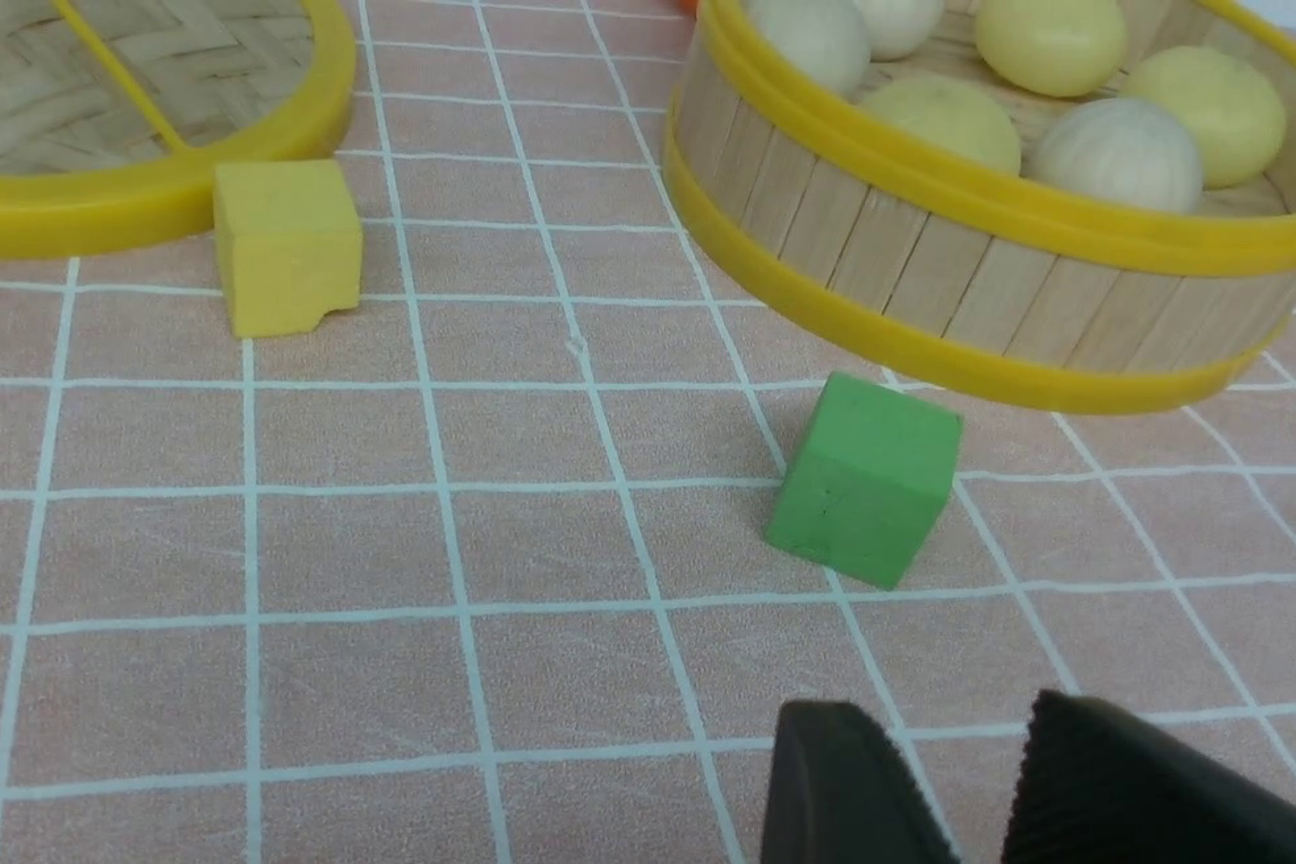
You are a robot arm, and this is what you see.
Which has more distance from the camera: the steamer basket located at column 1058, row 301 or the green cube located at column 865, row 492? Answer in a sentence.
The steamer basket sits farther back.
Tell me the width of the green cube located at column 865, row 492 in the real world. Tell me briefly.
Somewhere near 3.8 centimetres.
